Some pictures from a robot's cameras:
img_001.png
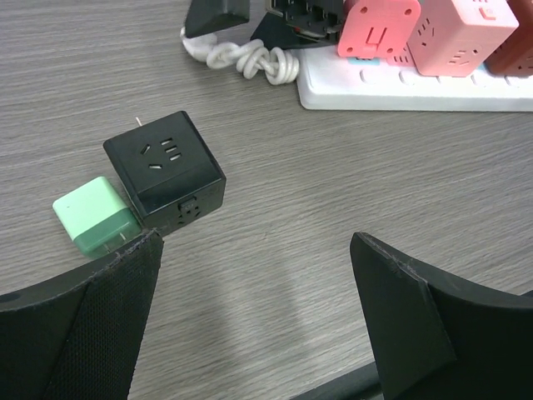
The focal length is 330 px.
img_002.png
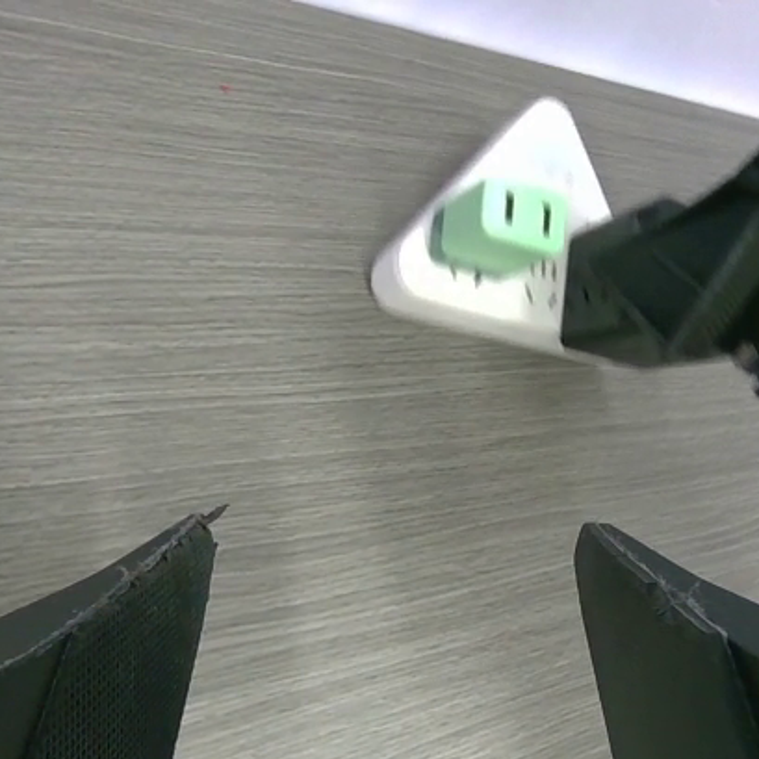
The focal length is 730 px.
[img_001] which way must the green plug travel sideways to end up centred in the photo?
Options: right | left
right
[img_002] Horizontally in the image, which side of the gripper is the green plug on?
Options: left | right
right
